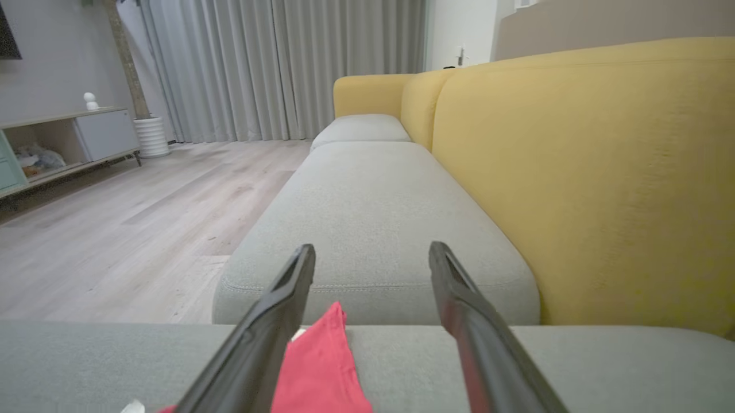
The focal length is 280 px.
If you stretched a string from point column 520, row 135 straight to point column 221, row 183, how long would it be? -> It comes to 196.2 cm.
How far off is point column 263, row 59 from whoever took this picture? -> About 310.1 cm.
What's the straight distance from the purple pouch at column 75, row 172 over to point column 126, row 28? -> I don't see a purple pouch.
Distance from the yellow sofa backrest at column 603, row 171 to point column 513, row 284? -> About 20.6 cm.
